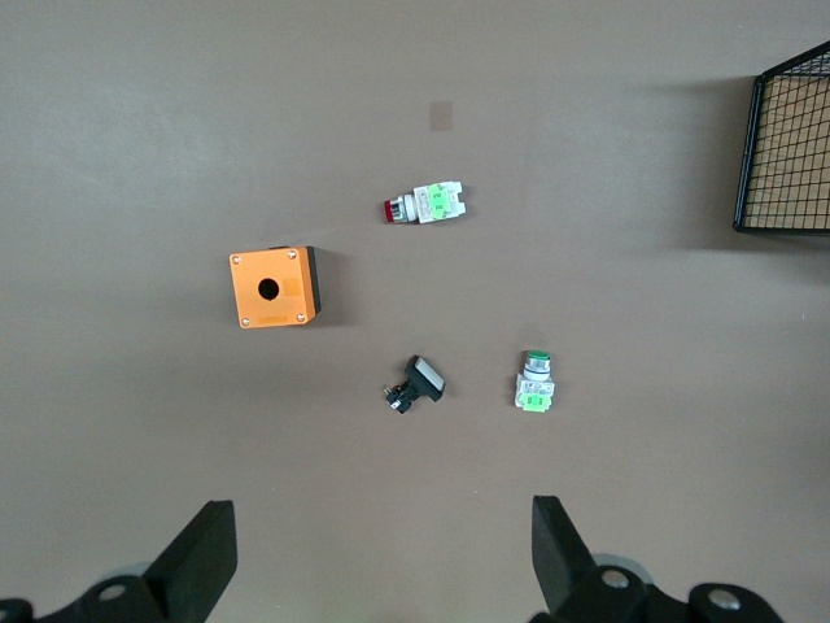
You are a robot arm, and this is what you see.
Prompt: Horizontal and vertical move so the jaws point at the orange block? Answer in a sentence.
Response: In the plane at right angles to the fingers, the tool must move to align with the orange block by 13.4 centimetres left and 7.0 centimetres up.

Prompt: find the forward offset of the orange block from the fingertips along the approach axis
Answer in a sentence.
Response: The orange block lies ahead of the gripper tips, along the gripper axis, by 34.6 centimetres.

